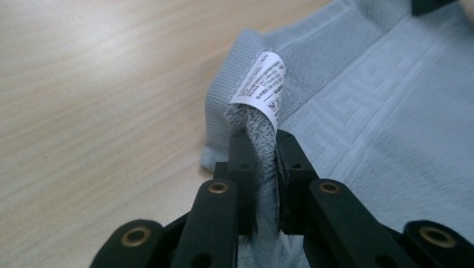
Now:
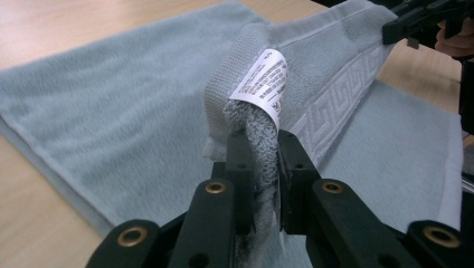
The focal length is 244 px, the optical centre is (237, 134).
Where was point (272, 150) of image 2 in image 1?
moved
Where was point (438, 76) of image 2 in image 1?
out of view
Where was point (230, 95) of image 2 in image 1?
moved
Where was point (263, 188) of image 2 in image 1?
moved
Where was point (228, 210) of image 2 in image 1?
on the gripper
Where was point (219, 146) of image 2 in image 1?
moved
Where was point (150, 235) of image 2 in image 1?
on the gripper
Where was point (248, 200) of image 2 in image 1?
on the gripper
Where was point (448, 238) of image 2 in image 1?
on the gripper
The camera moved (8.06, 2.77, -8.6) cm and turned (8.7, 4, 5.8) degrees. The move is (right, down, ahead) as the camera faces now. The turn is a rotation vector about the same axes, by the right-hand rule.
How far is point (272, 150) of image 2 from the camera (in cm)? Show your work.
Same point in image 1: it moved, so can't triangulate
Estimated depth ≈ 9.7 cm
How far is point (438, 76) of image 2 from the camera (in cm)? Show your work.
Same point in image 1: out of view, so can't triangulate
Estimated depth ≈ 38.5 cm
